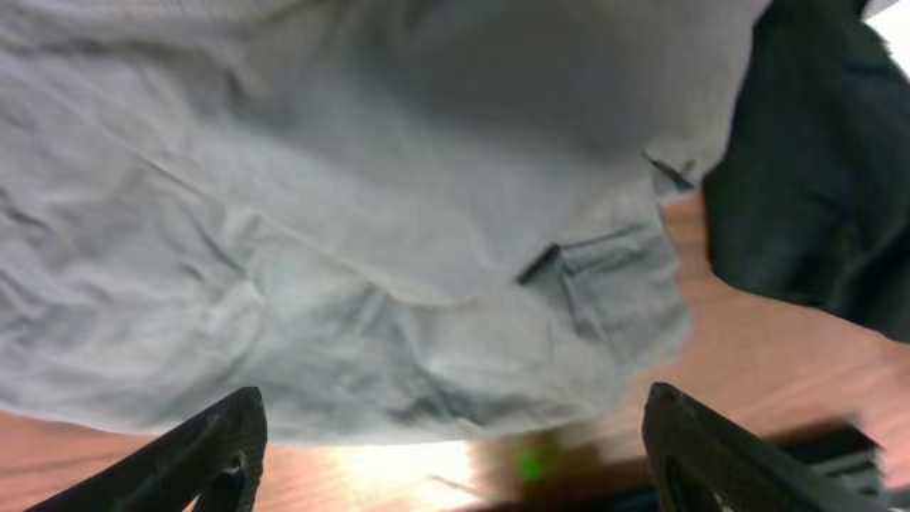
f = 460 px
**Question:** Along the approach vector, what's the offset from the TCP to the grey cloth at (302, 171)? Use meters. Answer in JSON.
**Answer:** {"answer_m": 0.15}

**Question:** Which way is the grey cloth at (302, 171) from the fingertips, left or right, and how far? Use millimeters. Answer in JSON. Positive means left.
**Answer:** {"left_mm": 75}

